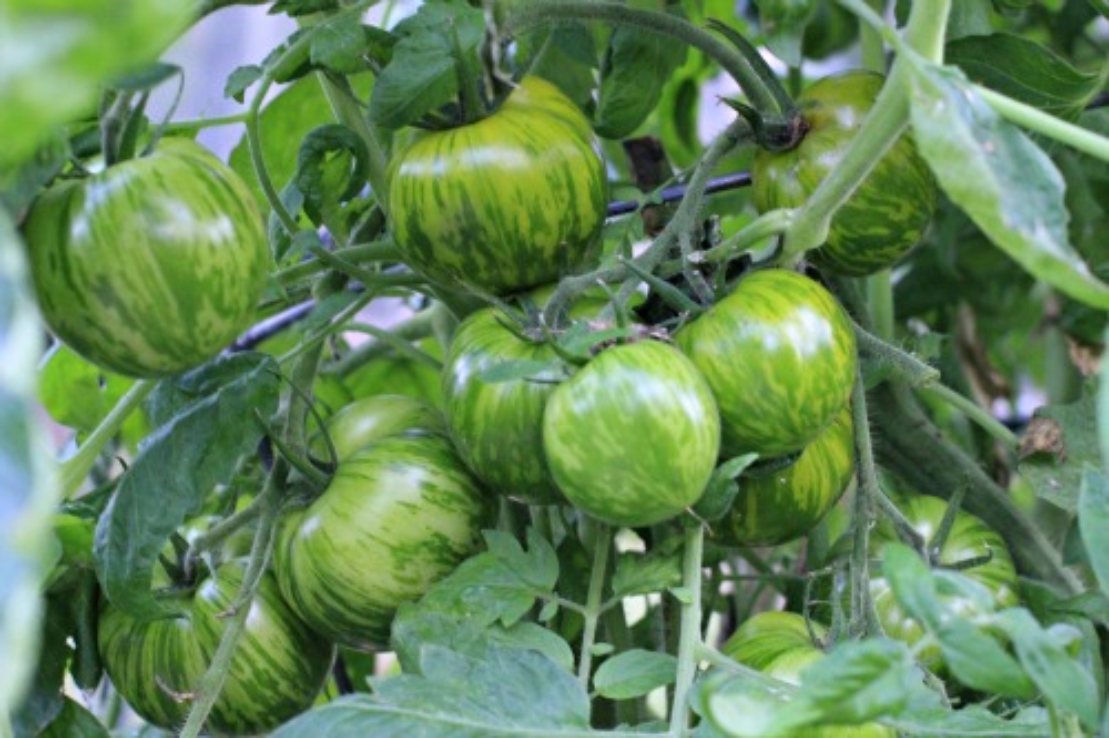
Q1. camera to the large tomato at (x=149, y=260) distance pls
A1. 23.5 inches

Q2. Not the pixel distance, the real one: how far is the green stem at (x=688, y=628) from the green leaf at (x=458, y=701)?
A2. 3.0 inches

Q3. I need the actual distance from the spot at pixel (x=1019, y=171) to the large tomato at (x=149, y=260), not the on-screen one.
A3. 8.9 inches

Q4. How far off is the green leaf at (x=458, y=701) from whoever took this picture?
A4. 23.9 inches

